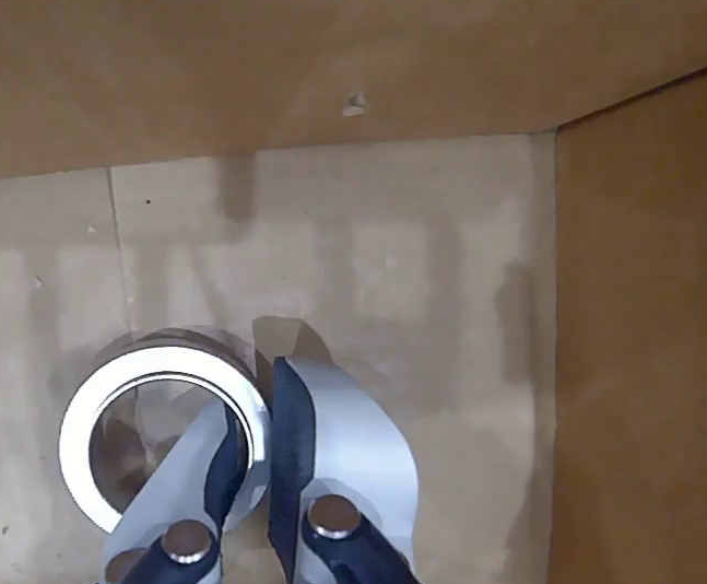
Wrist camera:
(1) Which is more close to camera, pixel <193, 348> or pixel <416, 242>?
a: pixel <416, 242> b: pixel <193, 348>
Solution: b: pixel <193, 348>
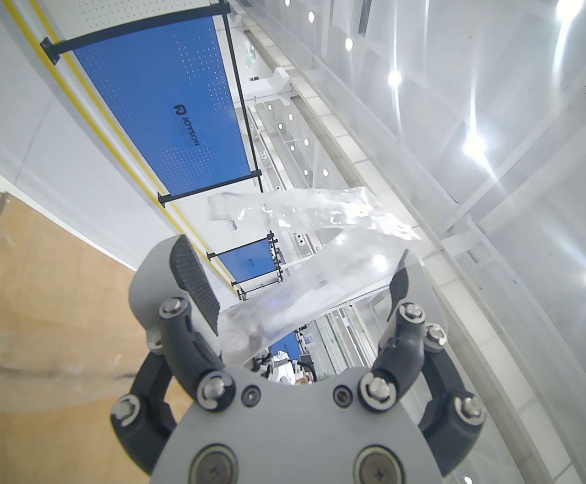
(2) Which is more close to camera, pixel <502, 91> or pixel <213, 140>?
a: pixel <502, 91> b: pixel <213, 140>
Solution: b: pixel <213, 140>
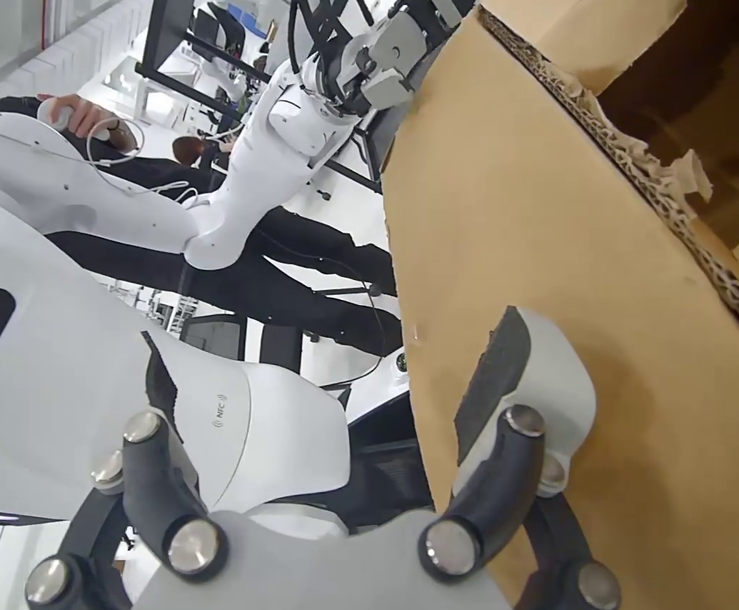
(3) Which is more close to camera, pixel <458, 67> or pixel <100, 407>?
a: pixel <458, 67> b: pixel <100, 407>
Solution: a: pixel <458, 67>
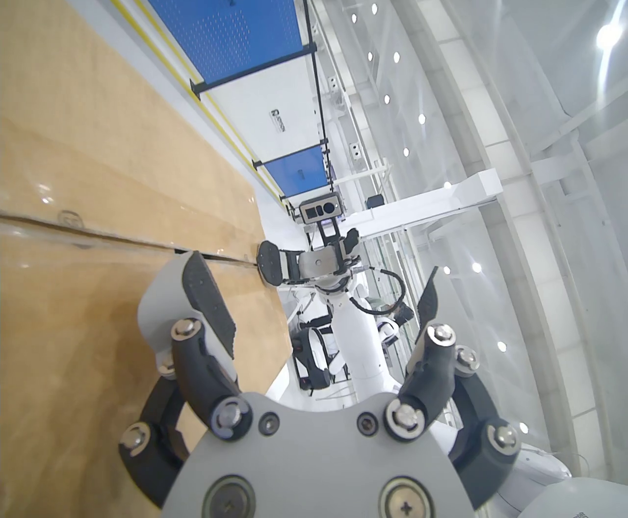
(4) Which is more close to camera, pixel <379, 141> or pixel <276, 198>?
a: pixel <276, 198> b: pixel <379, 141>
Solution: a: pixel <276, 198>
